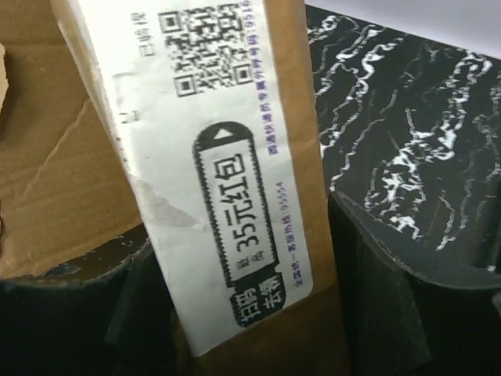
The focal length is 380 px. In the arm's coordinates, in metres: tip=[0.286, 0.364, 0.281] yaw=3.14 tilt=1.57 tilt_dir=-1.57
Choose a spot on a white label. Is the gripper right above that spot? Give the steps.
White label: at (177, 35)
Spot straight below the gripper: (309, 354)
Gap right in the image ≈ -0.002 m
Gap up in the image ≈ -0.020 m, after correcting for the viewing angle (in raw pixels, the point is above the landing spot)
Image right, in the arm's axes = (cos(yaw), sin(yaw)) = (cos(3.14), sin(3.14)) = (-1.000, 0.002)
Image up, in the arm's axes = (-sin(yaw), cos(yaw)) = (-0.002, -1.000)
Move = gap right × image right + gap up × image up = -0.002 × (-1.000, 0.002) + (-0.020) × (-0.002, -1.000) = (0.002, 0.020) m
Target = tip + move = (0.286, 0.364) + (0.002, 0.020) = (0.288, 0.384) m
Distance to move = √(0.002² + 0.020²) = 0.02010 m
Lined up (within 0.02 m)? 0.02010 ≥ 0.02, so no
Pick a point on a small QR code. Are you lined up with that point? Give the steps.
Small QR code: at (204, 38)
Spot straight below the gripper: (309, 354)
Gap right in the image ≈ 0.003 m
Gap up in the image ≈ -0.018 m, after correcting for the viewing angle (in raw pixels, the point is above the landing spot)
Image right, in the arm's axes = (cos(yaw), sin(yaw)) = (cos(3.14), sin(3.14)) = (-1.000, 0.002)
Image up, in the arm's axes = (-sin(yaw), cos(yaw)) = (-0.002, -1.000)
Move = gap right × image right + gap up × image up = 0.003 × (-1.000, 0.002) + (-0.018) × (-0.002, -1.000) = (-0.003, 0.018) m
Target = tip + move = (0.286, 0.364) + (-0.003, 0.018) = (0.283, 0.382) m
Distance to move = √((-0.003)² + 0.018²) = 0.018 m
Lined up (within 0.02 m)? 0.018 < 0.02, so yes
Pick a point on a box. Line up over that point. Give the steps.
Box: at (179, 11)
Spot straight below the gripper: (309, 354)
Gap right in the image ≈ -0.001 m
Gap up in the image ≈ -0.017 m, after correcting for the viewing angle (in raw pixels, the point is above the landing spot)
Image right, in the arm's axes = (cos(yaw), sin(yaw)) = (cos(3.14), sin(3.14)) = (-1.000, 0.002)
Image up, in the arm's axes = (-sin(yaw), cos(yaw)) = (-0.002, -1.000)
Move = gap right × image right + gap up × image up = -0.001 × (-1.000, 0.002) + (-0.017) × (-0.002, -1.000) = (0.001, 0.017) m
Target = tip + move = (0.286, 0.364) + (0.001, 0.017) = (0.287, 0.381) m
Distance to move = √(0.001² + 0.017²) = 0.017 m
Lined up before the move (within 0.02 m)? 0.017 < 0.02, so yes
